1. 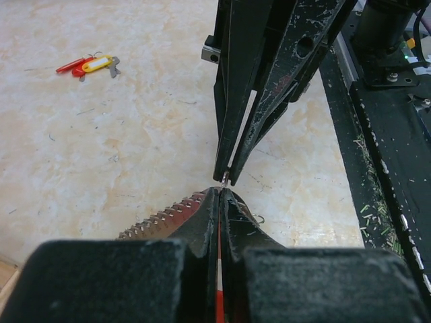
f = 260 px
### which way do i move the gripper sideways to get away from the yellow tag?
Right

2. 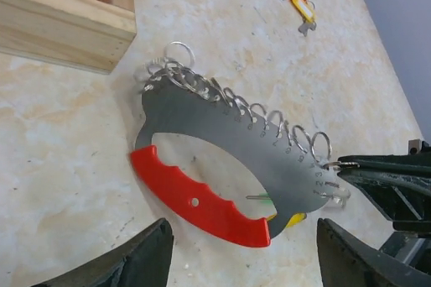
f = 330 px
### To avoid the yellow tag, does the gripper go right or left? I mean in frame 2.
Left

